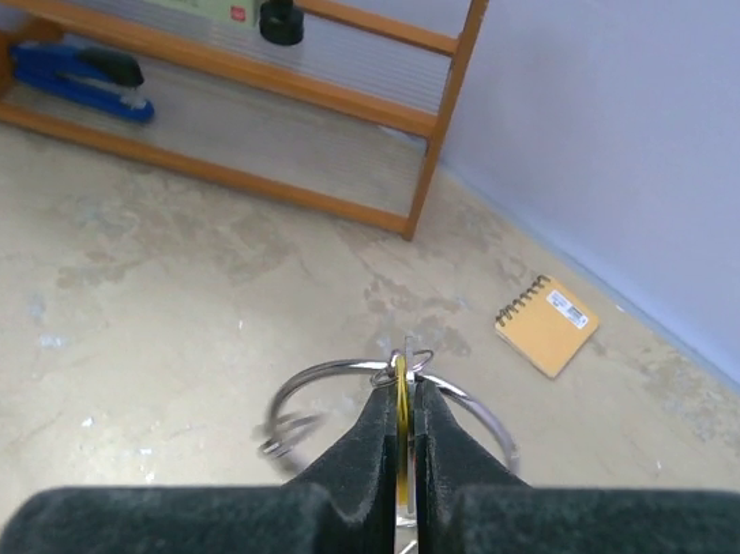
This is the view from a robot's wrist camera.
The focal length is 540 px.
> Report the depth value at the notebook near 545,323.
22.6 inches from the camera.
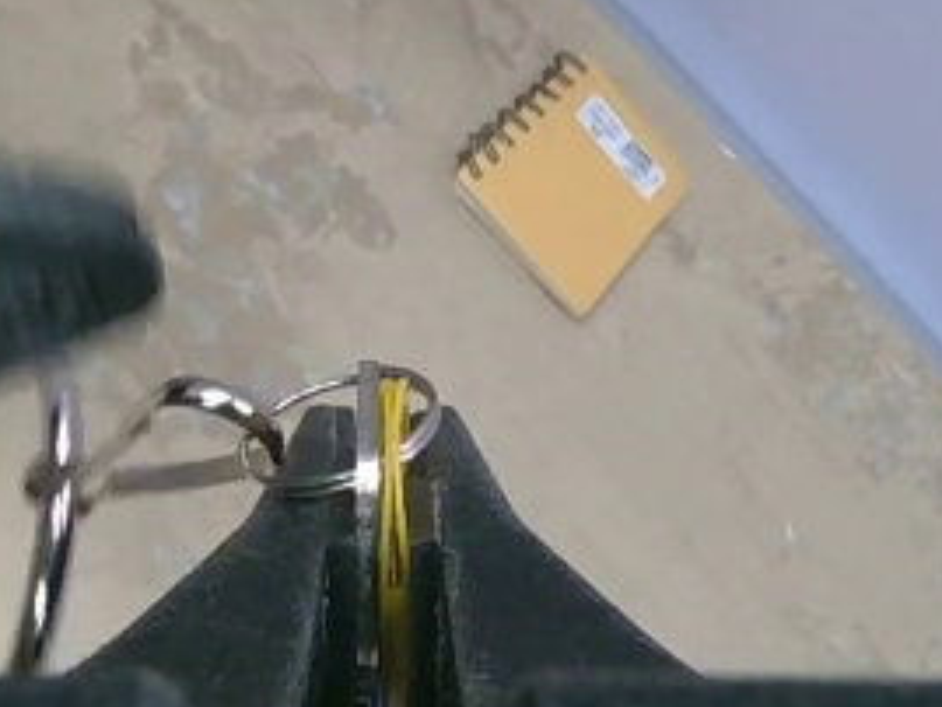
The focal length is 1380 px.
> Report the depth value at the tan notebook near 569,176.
23.4 inches from the camera.
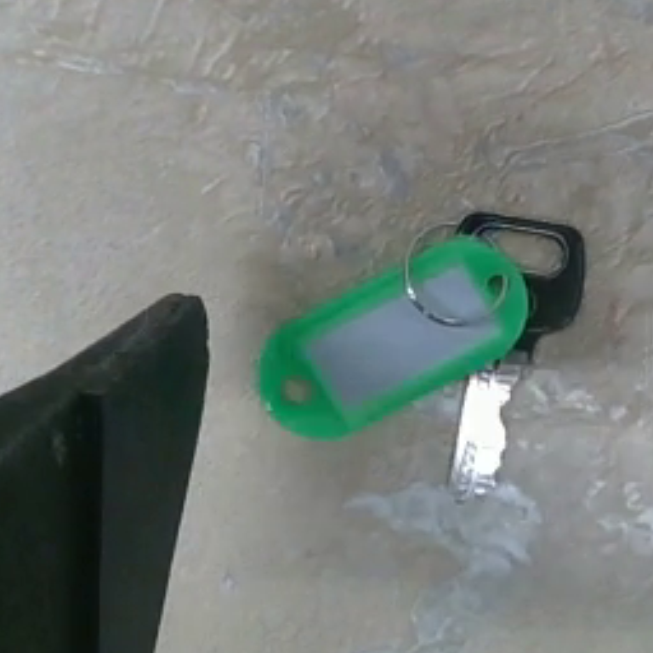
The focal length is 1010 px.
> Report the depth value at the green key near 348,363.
6.5 inches from the camera.
